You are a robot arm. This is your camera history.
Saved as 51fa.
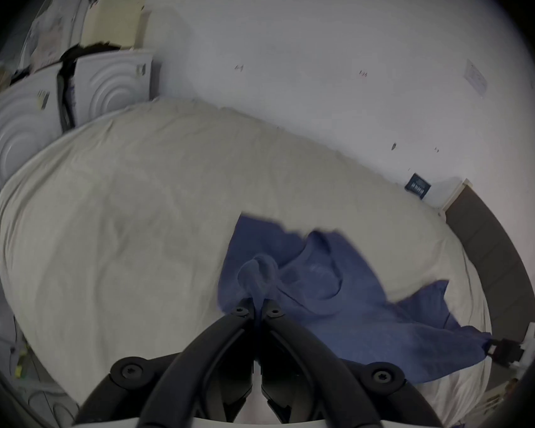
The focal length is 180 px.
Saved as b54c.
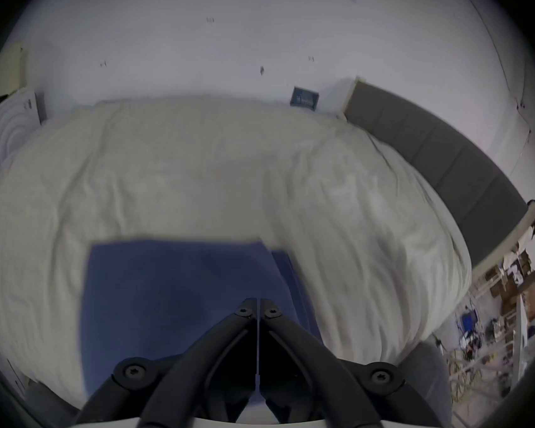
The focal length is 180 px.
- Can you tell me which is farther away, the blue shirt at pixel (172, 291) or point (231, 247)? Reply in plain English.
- Point (231, 247) is further.
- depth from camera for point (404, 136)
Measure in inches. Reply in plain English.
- I'd say 23.3 inches.
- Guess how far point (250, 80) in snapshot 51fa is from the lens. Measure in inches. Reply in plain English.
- I'd say 32.6 inches.
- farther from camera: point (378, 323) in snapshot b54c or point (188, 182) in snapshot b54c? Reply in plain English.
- Looks like point (188, 182) in snapshot b54c.
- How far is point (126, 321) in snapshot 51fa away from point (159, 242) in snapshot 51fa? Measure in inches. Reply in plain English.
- About 4.7 inches, straight-line.
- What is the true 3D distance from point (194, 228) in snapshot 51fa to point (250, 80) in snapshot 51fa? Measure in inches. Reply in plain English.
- 37.7 inches or so.
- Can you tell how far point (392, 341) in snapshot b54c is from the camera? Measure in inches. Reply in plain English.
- It's 6.4 inches away.
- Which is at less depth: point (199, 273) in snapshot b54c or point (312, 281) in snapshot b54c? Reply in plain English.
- Point (199, 273) in snapshot b54c is nearer.
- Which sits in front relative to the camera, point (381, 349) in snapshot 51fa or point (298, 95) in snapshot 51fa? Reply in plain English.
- It looks like point (381, 349) in snapshot 51fa is nearer.
